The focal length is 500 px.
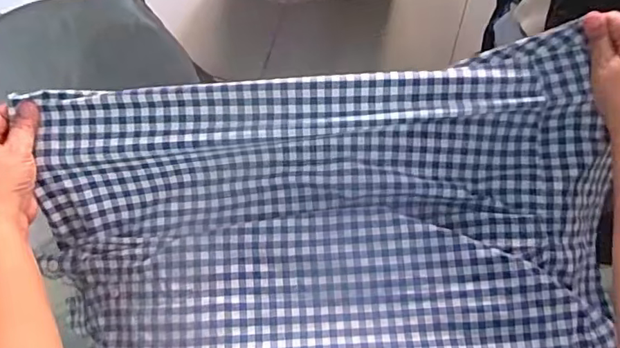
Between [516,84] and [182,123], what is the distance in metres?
0.345

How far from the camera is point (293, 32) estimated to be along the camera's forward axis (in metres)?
1.151

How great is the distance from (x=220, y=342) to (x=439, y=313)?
21.9 centimetres

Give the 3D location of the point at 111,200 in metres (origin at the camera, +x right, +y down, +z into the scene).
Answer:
(-0.214, 0.031, 0.554)

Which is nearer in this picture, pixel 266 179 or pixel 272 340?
pixel 272 340

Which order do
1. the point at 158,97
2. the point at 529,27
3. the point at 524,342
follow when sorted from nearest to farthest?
the point at 524,342 < the point at 158,97 < the point at 529,27

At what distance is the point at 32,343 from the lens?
0.408 m

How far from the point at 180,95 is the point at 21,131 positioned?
0.158 meters

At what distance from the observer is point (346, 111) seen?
52.5 cm

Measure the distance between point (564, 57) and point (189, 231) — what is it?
16.81 inches

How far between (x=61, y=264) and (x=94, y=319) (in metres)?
0.070

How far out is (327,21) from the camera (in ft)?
3.813

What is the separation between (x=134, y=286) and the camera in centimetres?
51.3

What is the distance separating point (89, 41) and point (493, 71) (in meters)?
0.556

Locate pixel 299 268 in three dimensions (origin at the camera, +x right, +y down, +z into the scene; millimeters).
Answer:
(-10, 98, 511)

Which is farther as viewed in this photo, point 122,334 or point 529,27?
point 529,27

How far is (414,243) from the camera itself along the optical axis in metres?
0.508

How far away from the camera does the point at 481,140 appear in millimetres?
533

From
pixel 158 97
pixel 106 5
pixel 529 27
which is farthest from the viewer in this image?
pixel 106 5

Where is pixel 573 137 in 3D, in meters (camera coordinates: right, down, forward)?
(0.277, -0.037, 0.516)

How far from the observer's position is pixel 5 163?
485 millimetres

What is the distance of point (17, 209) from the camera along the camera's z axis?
479 millimetres

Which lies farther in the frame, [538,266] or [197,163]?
[197,163]
